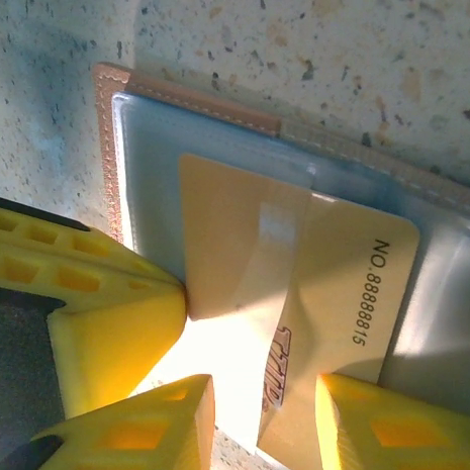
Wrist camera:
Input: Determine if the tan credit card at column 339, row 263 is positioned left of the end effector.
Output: No
